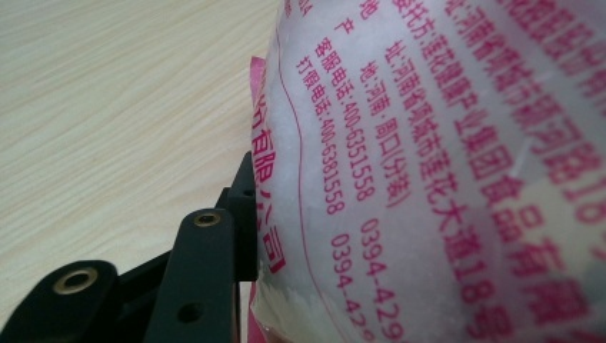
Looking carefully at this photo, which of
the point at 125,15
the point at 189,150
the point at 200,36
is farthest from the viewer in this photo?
the point at 125,15

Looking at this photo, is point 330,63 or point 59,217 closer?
point 330,63

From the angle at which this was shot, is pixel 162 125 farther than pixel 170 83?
No

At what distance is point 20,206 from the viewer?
171 mm

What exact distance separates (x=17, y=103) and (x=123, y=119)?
88 mm

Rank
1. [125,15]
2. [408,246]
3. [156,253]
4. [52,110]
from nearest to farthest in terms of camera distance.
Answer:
[408,246]
[156,253]
[52,110]
[125,15]

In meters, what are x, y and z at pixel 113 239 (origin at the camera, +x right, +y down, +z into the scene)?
(-0.096, 0.034, 0.156)

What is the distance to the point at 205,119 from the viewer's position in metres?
0.197

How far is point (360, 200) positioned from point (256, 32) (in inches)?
8.76

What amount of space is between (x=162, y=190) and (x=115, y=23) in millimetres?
191

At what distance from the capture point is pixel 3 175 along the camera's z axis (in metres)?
0.184

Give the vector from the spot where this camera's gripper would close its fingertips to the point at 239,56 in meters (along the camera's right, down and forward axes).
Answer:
(-0.057, -0.087, 0.118)

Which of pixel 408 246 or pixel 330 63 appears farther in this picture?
pixel 330 63

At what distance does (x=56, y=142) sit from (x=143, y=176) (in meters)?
0.072

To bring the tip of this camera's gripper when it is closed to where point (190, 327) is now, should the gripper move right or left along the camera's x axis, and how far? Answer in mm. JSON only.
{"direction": "left", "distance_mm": 28}

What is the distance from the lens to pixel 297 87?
0.265 ft

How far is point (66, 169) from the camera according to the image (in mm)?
183

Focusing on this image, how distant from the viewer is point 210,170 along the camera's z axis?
0.573ft

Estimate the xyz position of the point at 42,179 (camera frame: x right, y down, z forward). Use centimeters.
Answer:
(-15.3, 0.4, 18.0)

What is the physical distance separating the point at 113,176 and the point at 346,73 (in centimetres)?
16.2

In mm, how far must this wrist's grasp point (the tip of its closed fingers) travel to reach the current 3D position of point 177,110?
136

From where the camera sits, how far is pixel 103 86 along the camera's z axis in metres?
0.222

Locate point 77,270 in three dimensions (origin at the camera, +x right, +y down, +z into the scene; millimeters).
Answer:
(-47, 21, 64)

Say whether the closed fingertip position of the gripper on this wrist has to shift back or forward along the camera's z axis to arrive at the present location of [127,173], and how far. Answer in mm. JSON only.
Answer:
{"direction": "forward", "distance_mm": 67}

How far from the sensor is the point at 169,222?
6.27 inches

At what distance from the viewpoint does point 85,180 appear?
17.7 centimetres
